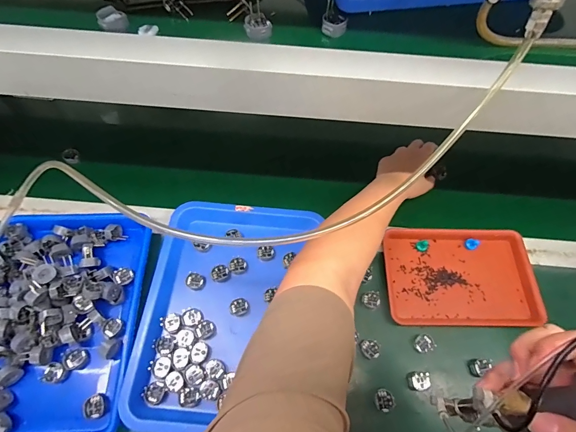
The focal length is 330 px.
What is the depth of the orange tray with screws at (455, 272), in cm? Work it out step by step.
Edge pixels: (385, 278), (537, 280)
Actual size ≈ 24.5 cm
Apparent size = sqrt((537 - 385)^2 + (280 - 278)^2) = 152 px
Depth = focal length * actual size / apparent size = 330 * 24.5 / 152 = 53.2 cm
